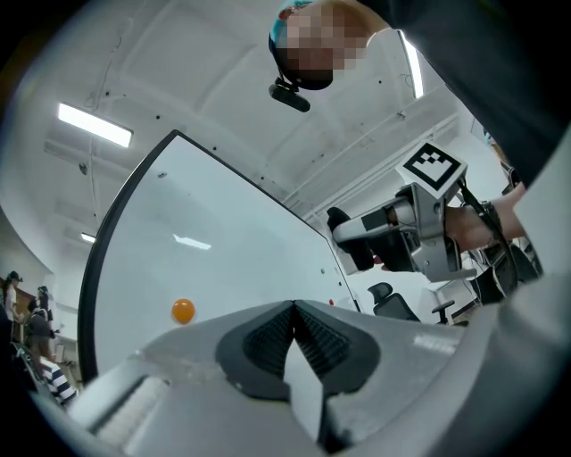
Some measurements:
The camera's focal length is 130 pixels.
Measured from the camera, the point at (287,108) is 1.8 m away.
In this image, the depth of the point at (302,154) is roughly 2.6 m.
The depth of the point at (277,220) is 0.5 m.
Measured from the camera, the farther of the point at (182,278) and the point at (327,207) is the point at (327,207).
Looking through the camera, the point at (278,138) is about 2.2 m away.
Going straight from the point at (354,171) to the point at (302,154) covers 1.2 m.
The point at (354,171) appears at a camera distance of 2.6 m.
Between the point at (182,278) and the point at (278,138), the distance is 2.7 m.
